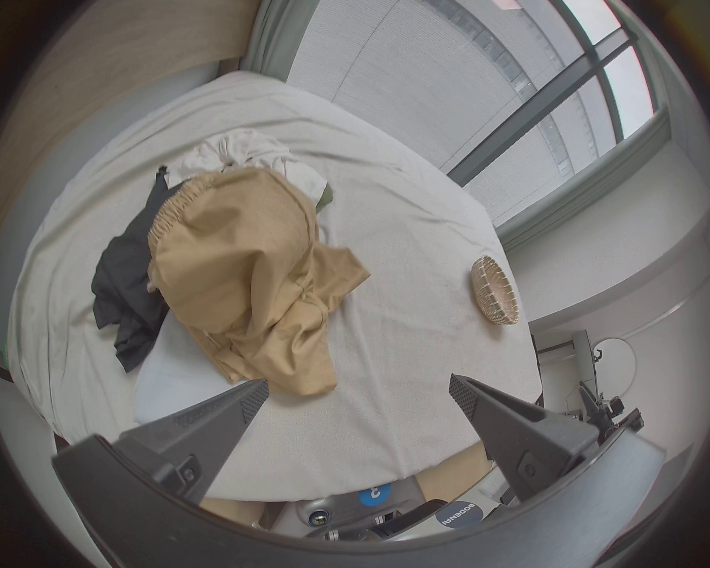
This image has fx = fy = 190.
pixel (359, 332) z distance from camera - 34 centimeters
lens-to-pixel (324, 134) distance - 57 centimeters
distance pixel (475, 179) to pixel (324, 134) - 125 centimeters
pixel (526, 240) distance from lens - 141 centimeters
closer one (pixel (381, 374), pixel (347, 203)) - pixel (381, 374)
